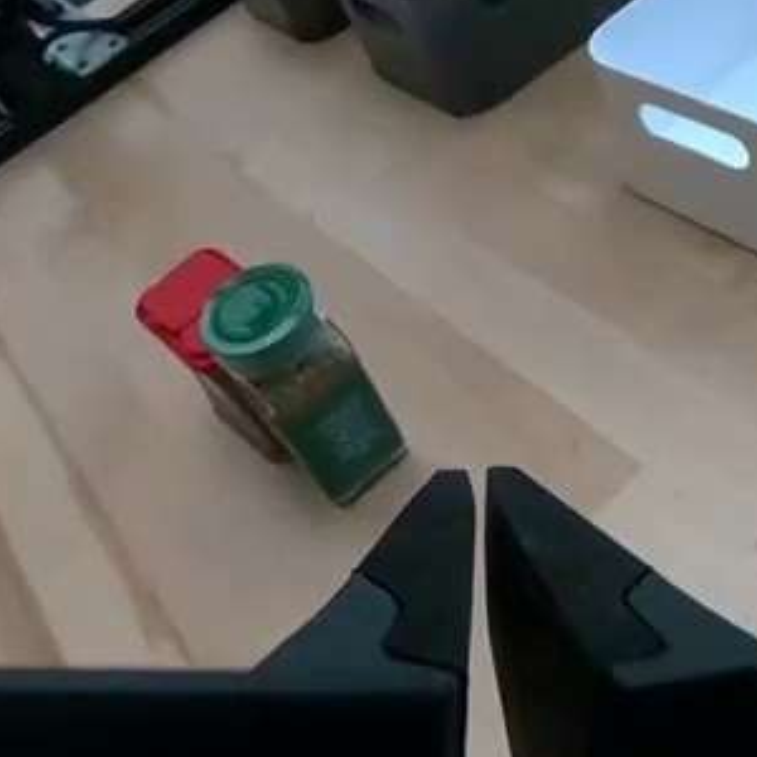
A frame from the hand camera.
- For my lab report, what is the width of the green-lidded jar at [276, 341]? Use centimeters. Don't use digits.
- four centimetres
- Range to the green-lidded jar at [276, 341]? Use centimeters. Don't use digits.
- twenty-nine centimetres
